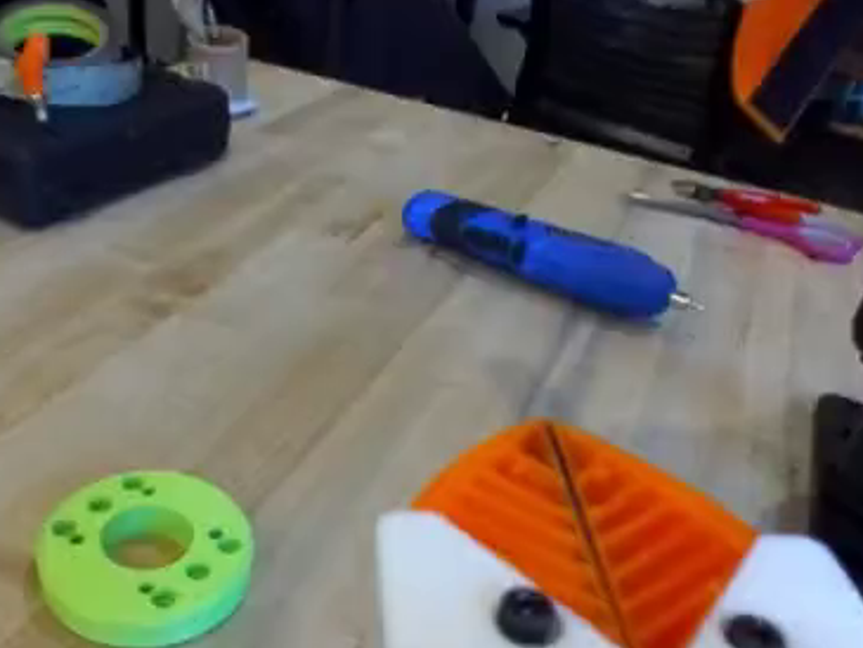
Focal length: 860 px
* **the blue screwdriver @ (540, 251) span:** 21cm
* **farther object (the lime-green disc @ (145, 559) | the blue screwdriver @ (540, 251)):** the blue screwdriver
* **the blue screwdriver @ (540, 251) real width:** 4cm
